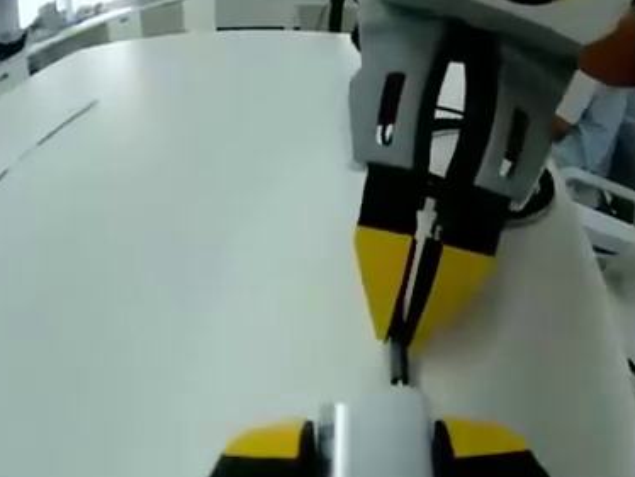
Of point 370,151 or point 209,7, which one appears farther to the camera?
point 209,7

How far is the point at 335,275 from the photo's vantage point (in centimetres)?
18.2

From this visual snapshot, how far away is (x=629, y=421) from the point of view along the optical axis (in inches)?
4.19

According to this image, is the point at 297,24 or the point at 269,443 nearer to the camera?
the point at 269,443

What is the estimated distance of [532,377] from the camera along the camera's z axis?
0.134 m

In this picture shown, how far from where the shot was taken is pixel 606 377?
0.127 metres

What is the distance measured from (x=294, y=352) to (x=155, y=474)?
0.268ft

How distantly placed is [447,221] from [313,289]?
0.080 meters

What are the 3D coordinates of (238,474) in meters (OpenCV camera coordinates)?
(-0.021, 0.056, 0.071)

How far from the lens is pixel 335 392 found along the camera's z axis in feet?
0.444

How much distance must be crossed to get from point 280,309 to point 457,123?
265mm

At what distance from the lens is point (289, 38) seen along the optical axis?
606 mm

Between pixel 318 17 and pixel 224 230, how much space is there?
2191 mm

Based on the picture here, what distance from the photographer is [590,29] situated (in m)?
0.062

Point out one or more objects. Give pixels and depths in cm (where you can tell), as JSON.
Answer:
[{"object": "white charger adapter", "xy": [377, 465], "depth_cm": 8.3}, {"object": "black Type-C cable", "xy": [399, 360]}, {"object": "white desk", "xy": [106, 291], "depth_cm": 17.3}]

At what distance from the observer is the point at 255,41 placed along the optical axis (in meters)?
0.593

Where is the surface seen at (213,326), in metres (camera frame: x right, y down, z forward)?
(-0.050, 0.040, 0.159)

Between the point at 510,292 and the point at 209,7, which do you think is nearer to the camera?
the point at 510,292
